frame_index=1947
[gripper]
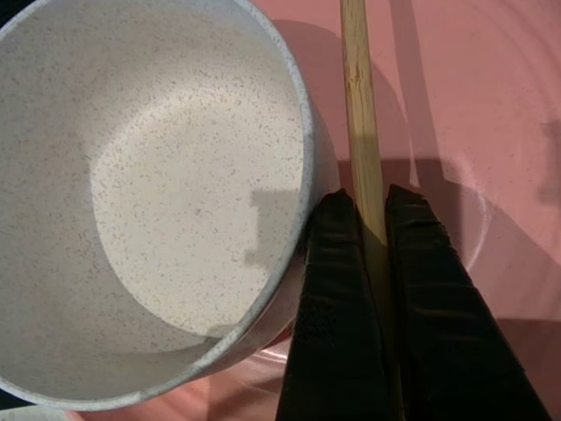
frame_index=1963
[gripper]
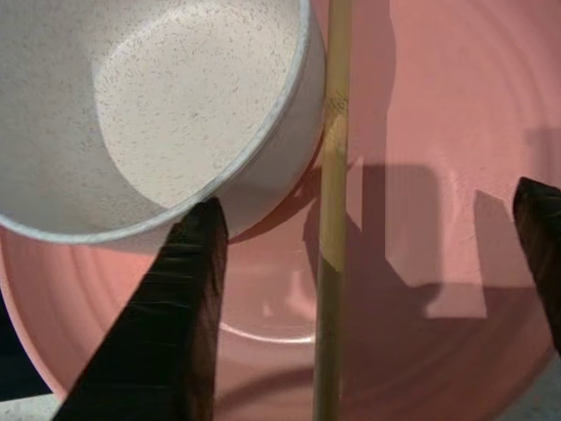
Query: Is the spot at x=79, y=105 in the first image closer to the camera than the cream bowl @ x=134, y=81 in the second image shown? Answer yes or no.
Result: Yes.
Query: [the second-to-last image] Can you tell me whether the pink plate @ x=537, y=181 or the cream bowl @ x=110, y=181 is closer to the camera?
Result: pink plate
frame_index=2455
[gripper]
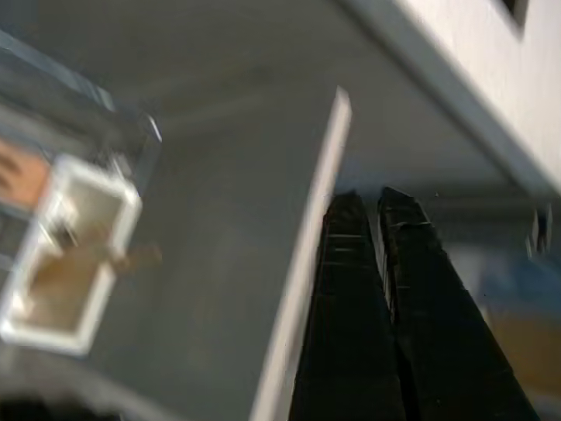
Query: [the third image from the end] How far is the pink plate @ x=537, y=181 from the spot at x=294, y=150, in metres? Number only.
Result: 0.076
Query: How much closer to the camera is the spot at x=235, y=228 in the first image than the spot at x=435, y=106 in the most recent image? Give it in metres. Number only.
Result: 0.308
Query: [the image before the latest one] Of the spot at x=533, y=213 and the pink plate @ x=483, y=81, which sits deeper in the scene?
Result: pink plate @ x=483, y=81
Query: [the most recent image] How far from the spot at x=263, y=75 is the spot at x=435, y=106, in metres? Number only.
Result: 0.175
